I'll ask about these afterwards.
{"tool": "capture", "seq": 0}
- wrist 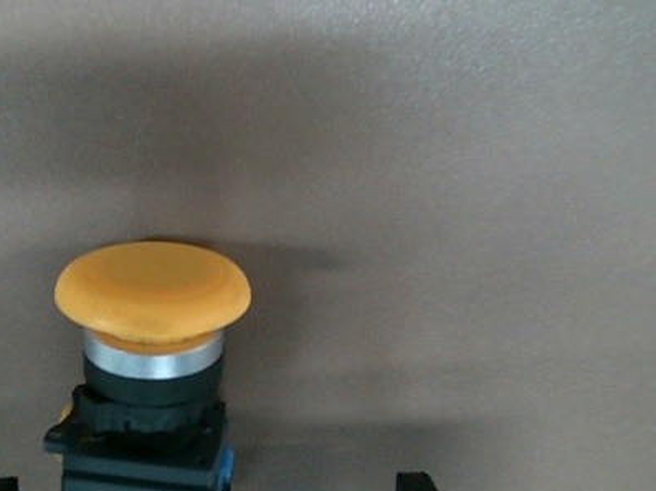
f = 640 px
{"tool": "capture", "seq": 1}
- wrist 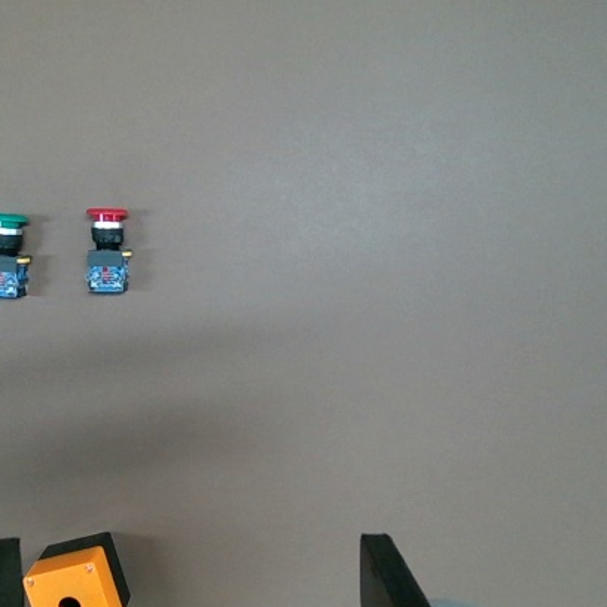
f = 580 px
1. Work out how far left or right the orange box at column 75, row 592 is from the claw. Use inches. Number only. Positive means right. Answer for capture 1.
-5.2
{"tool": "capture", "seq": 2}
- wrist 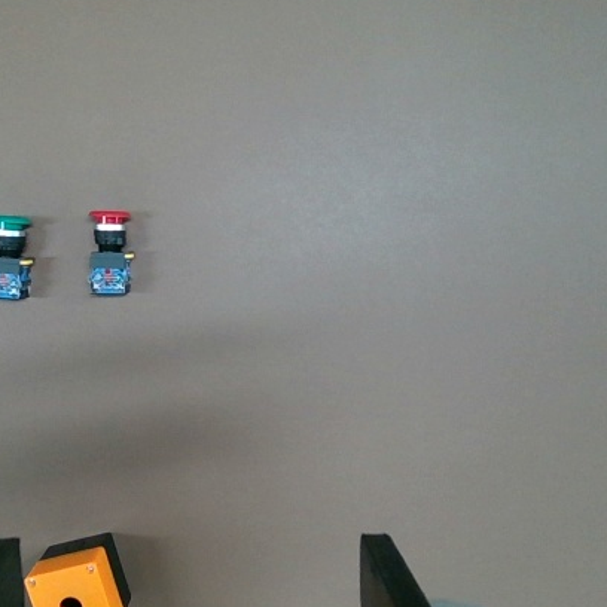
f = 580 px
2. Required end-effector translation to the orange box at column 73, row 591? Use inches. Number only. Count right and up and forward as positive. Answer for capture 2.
(-5.2, -8.8, 14.0)
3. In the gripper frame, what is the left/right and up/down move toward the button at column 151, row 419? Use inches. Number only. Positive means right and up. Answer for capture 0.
(-0.4, 1.2)
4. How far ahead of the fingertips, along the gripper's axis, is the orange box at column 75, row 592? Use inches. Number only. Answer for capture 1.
13.9
